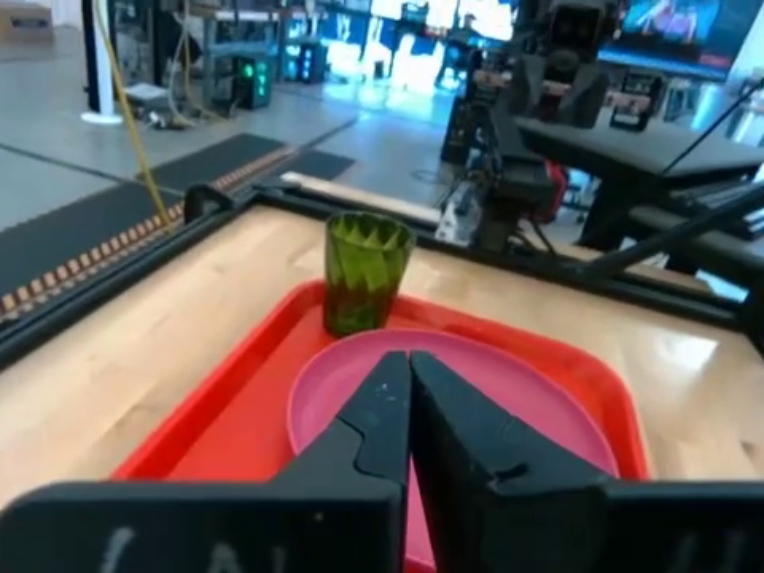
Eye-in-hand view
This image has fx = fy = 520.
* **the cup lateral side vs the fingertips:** left
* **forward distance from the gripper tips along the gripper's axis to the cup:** 36.6cm
